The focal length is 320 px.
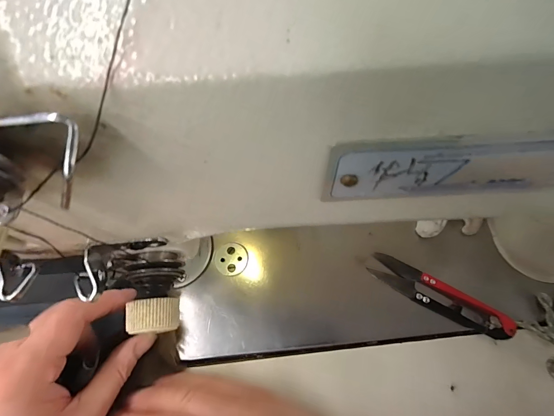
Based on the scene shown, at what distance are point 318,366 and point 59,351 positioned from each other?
0.164 meters

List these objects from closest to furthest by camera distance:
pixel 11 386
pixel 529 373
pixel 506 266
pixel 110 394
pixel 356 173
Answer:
1. pixel 356 173
2. pixel 11 386
3. pixel 110 394
4. pixel 529 373
5. pixel 506 266

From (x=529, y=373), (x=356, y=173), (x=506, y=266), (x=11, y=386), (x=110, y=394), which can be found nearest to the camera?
(x=356, y=173)

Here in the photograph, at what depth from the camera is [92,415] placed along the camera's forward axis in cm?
18.7

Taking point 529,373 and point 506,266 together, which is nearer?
point 529,373

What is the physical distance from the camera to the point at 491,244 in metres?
0.264

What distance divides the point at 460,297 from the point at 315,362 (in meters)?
0.119

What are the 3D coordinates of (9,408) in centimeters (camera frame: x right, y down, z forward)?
(-12.9, 9.6, 15.6)

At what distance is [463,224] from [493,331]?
0.266 feet

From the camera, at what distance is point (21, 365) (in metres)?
0.165

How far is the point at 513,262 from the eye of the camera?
0.832ft

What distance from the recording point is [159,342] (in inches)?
9.03

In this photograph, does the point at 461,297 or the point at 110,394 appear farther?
the point at 461,297

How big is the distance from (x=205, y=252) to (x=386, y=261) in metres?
0.145

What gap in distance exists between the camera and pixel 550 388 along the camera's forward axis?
0.222 m

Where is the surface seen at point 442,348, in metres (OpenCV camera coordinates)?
(0.120, 0.102, 0.234)

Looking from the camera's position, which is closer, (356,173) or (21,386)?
(356,173)

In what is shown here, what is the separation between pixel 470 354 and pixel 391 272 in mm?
77

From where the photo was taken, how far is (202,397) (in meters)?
0.189

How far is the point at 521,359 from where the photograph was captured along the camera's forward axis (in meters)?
0.237

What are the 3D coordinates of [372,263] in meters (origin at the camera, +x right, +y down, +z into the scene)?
(0.076, 0.044, 0.258)

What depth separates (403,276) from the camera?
0.250 metres
